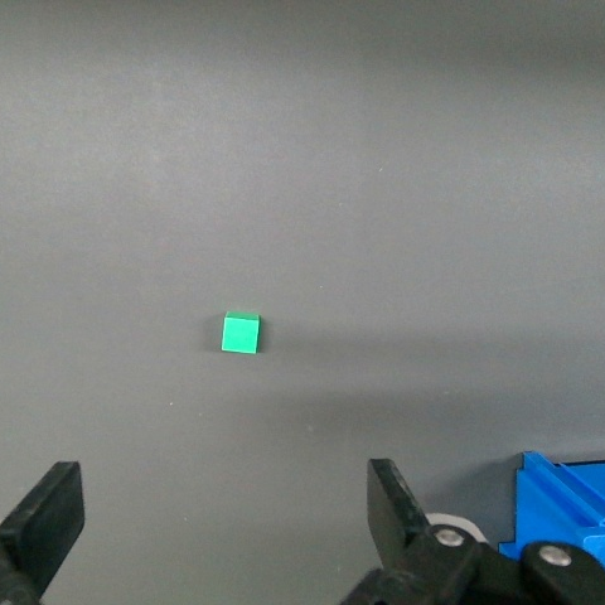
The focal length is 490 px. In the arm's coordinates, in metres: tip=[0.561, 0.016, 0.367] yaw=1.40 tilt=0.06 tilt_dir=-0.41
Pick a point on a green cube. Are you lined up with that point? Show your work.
Green cube: at (241, 328)
Going straight down, the gripper lands at: (251, 321)
Error right in the picture ≈ -0.011 m
Error up in the picture ≈ -0.007 m
Picture right, in the arm's axes = (cos(yaw), sin(yaw)) = (cos(1.40), sin(1.40)) = (0.170, 0.985)
Picture up, in the arm's axes = (-sin(yaw), cos(yaw)) = (-0.985, 0.170)
Move = error right × picture right + error up × picture up = -0.011 × (0.170, 0.985) + (-0.007) × (-0.985, 0.170) = (0.005, -0.012) m
New position = tip + move = (0.561, 0.016) + (0.005, -0.012) = (0.566, 0.004) m
Length of the move = √(0.005² + (-0.012)²) = 0.013 m
Lined up (within 0.02 m)? 0.013 < 0.02, so yes
